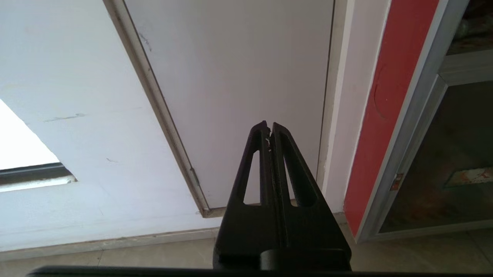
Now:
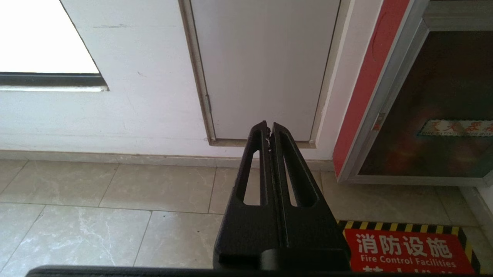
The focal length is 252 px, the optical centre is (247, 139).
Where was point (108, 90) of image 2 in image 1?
[75, 181]
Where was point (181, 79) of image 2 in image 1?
[159, 158]
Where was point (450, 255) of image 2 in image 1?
out of view
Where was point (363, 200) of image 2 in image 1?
[388, 256]
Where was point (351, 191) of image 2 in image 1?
[372, 246]
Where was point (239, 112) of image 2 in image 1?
[231, 180]
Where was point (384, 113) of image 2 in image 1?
[402, 172]
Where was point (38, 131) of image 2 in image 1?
[1, 232]
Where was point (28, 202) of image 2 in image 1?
out of view
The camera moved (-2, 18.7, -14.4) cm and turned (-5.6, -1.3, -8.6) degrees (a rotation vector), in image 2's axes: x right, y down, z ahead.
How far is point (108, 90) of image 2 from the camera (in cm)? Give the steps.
Same point in image 1: (75, 181)
Lens distortion: small
With the camera's turn undone = (75, 181) rotated by (5.6, 1.3, 8.6) degrees = (82, 131)
Disparity in y = 131 - 90 = 41 px
Pixels from centre = 131 - 139 = -8 px
Depth = (focal length * move down - pixels from centre * move ahead) / disparity = (252 * 18.7 - (-8) * (-14.4)) / 41 = (4712.4 - 115.2) / 41 = 4597.2 / 41 = 112.1 cm
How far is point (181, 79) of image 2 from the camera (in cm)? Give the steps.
Same point in image 1: (159, 158)
Lens distortion: small
With the camera's turn undone = (159, 158) rotated by (5.6, 1.3, 8.6) degrees = (165, 121)
Disparity in y = 121 - 79 = 42 px
Pixels from centre = 121 - 139 = -18 px
Depth = (focal length * move down - pixels from centre * move ahead) / disparity = (252 * 18.7 - (-18) * (-14.4)) / 42 = (4712.4 - 259.2) / 42 = 4453.2 / 42 = 106.0 cm
